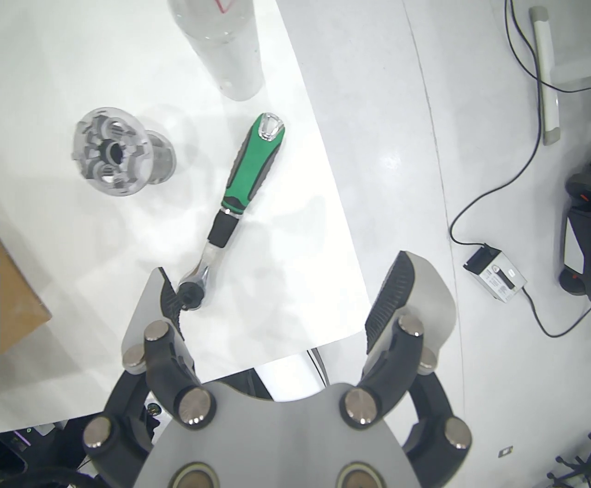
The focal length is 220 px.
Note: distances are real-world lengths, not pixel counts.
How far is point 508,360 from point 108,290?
5.146 feet

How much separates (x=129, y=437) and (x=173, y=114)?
22.3 cm

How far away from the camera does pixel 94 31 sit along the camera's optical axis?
16.5 cm

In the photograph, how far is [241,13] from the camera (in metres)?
0.09

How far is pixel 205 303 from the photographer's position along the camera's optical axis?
0.26 m

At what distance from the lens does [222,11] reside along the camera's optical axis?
88 mm

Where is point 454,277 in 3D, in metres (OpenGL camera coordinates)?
(0.719, -0.126, -0.920)

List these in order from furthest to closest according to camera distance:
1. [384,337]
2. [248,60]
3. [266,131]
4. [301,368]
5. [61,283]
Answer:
[301,368], [61,283], [266,131], [248,60], [384,337]

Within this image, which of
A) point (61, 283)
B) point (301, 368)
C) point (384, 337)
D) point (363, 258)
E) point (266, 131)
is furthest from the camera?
point (363, 258)

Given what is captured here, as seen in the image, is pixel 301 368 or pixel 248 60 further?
pixel 301 368

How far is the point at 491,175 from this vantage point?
0.81 m

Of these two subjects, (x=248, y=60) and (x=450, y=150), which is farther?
(x=450, y=150)

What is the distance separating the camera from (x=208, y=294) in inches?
9.92

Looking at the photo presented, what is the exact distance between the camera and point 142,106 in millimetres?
188

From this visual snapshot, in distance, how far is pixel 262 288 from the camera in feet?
0.82

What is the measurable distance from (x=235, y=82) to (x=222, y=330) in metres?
0.25

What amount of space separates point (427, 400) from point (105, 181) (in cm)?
21.9

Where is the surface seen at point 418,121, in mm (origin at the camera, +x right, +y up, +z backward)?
(476, 456, -758)

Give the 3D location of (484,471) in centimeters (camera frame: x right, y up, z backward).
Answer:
(121.5, -134.1, -118.9)

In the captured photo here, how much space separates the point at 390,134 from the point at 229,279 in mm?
815

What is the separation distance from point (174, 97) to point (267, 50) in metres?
0.09

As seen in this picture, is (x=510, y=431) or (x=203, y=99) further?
(x=510, y=431)

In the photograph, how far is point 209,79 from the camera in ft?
0.60
